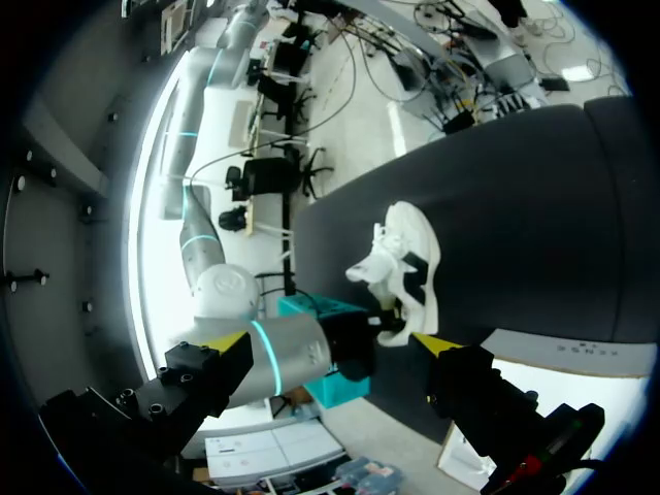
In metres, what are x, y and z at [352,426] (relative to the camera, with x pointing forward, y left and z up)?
(1.999, -0.243, -2.069)

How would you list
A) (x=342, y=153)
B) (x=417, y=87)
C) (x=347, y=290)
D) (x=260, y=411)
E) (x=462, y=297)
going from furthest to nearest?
(x=260, y=411)
(x=342, y=153)
(x=417, y=87)
(x=347, y=290)
(x=462, y=297)

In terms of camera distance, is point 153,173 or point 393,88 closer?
point 393,88

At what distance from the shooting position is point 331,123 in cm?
227.1

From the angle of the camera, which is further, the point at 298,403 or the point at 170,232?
the point at 298,403

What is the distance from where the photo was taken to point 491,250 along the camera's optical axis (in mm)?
295

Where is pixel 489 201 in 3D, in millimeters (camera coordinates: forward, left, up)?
(293, -268, 89)

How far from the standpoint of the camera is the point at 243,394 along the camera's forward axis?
17.5 cm

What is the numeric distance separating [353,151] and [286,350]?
2044mm

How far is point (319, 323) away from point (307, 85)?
4.020 metres

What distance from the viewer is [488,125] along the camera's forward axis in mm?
265

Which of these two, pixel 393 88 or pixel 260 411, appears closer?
pixel 393 88

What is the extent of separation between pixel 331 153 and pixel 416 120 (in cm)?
122.3

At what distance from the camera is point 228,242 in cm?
299.9

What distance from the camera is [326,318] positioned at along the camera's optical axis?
294 millimetres

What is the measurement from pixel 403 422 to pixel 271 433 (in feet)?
10.113

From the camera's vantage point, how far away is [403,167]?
46.4 cm

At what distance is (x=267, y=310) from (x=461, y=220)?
331.3cm

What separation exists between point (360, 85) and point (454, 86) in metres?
1.340

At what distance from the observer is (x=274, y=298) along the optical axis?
3.334 metres

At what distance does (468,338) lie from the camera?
32.7cm

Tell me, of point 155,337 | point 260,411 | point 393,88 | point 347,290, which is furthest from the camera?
point 260,411

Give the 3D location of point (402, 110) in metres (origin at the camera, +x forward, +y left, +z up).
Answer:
(1.333, -0.538, 1.086)
